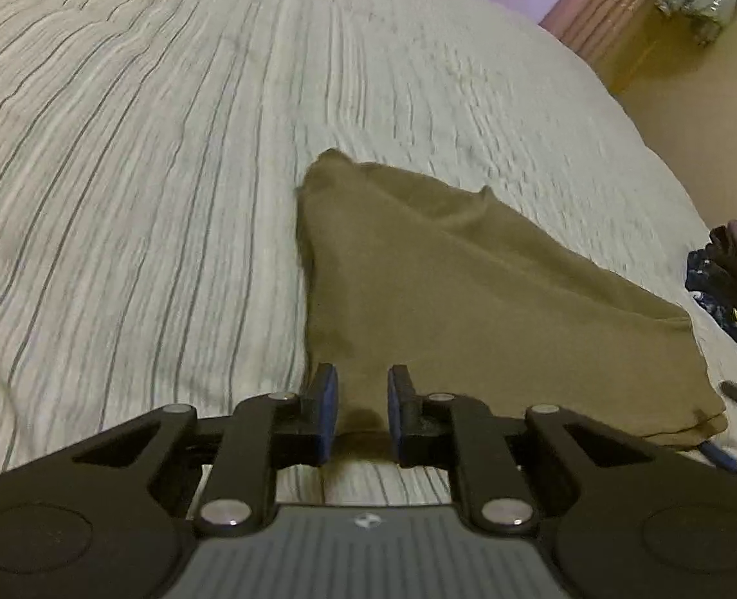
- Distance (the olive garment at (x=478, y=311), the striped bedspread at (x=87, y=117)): 25.4 centimetres
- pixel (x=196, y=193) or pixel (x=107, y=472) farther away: pixel (x=196, y=193)
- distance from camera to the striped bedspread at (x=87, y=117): 22.6 centimetres
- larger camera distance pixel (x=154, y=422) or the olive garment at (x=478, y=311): the olive garment at (x=478, y=311)
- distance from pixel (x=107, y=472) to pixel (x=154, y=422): 2.2 centimetres
